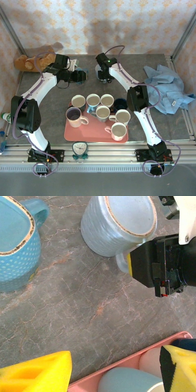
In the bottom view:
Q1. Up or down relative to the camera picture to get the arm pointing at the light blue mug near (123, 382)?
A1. Down, in the camera frame.

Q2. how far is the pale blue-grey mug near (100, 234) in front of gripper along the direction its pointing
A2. About 170mm.

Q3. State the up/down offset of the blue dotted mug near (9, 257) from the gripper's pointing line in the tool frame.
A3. Looks like 44mm up.

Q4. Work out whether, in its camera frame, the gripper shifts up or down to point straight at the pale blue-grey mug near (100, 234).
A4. Camera frame says up.

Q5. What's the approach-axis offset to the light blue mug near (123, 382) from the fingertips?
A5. 66mm in the pointing direction.

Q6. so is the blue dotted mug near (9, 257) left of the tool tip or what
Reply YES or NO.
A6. YES

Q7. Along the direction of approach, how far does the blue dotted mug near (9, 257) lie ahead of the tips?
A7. Approximately 53mm.

